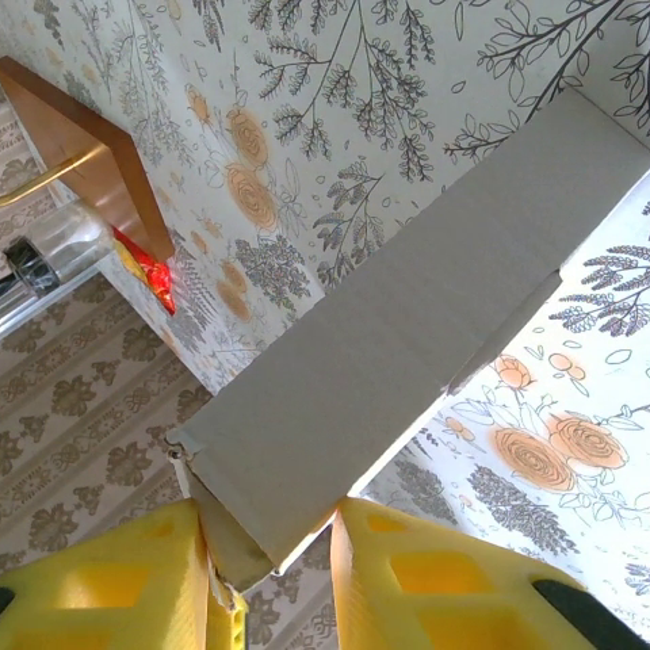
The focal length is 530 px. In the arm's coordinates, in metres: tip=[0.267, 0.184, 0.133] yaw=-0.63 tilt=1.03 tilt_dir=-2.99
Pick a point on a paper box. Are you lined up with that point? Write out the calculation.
Paper box: at (310, 420)
Going straight down, the gripper lands at: (641, 177)
Error right in the picture ≈ -0.008 m
Error up in the picture ≈ 0.011 m, ignoring height (the point only appears below the landing spot because of the viewpoint)
Picture right, in the arm's axes = (cos(yaw), sin(yaw)) = (cos(-0.63), sin(-0.63)) = (0.808, -0.589)
Picture up, in the arm's axes = (-sin(yaw), cos(yaw)) = (0.589, 0.808)
Move = error right × picture right + error up × picture up = -0.008 × (0.808, -0.589) + 0.011 × (0.589, 0.808) = (0.000, 0.014) m
Goal = tip + move = (0.267, 0.184) + (0.000, 0.014) = (0.267, 0.198) m
Length of the move = √(0.000² + 0.014²) = 0.014 m
Lined up (within 0.02 m)? 0.014 < 0.02, so yes
